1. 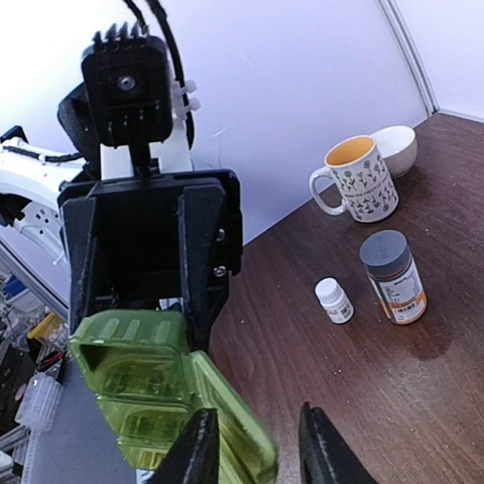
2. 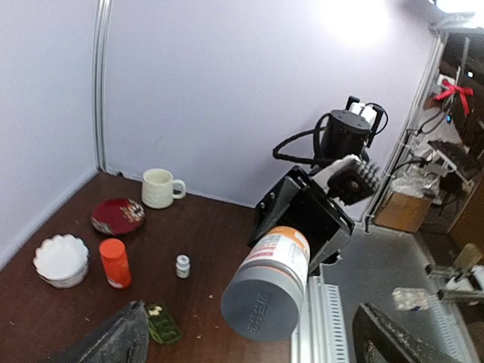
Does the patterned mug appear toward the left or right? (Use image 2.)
Left.
